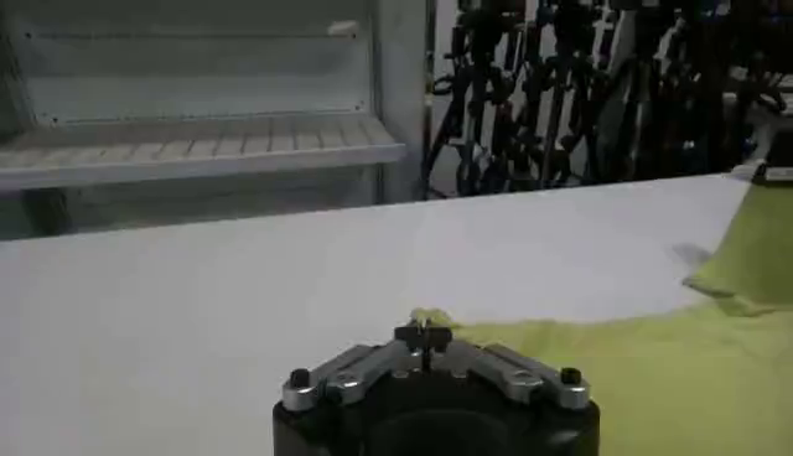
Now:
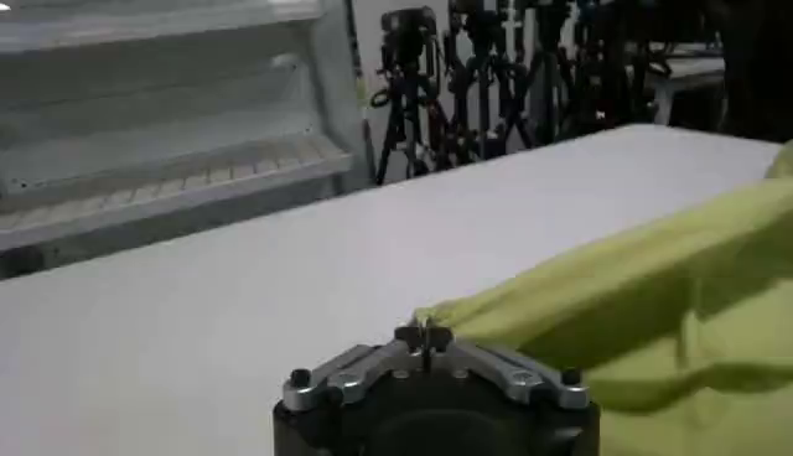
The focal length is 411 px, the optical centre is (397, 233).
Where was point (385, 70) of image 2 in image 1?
[454, 55]
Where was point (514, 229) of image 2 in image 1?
[624, 300]
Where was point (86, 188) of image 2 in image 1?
[115, 135]
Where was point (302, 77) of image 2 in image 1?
[362, 49]
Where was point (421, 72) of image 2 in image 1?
[495, 64]
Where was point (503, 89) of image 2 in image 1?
[579, 97]
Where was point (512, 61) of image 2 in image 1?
[595, 67]
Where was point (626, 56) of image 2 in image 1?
[730, 81]
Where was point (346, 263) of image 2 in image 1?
[396, 307]
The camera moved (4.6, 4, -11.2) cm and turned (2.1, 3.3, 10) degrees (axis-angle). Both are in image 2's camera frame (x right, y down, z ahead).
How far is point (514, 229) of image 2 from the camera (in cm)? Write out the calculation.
In image 1: (624, 300)
Lens distortion: small
Without the rotation = (624, 300) rotated by (-2.1, -3.3, -10) degrees = (604, 276)
Shift in x = 604 - 514 = 90 px
Pixels from centre = 604 - 397 = 207 px
Depth = (focal length * move right - pixels from centre * move ahead) / shift = (411 * 4.6 - 207 * (-11.2)) / 90 = (1890.6 - (-2318.4)) / 90 = 4209 / 90 = 46.8 cm
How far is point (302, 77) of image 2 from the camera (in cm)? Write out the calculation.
In image 1: (362, 49)
Lens distortion: small
Without the rotation = (362, 49) rotated by (-2.1, -3.3, -10) degrees = (309, 76)
Shift in x = 309 - 302 = 7 px, too small to triangulate
Depth ~ 128.7 cm
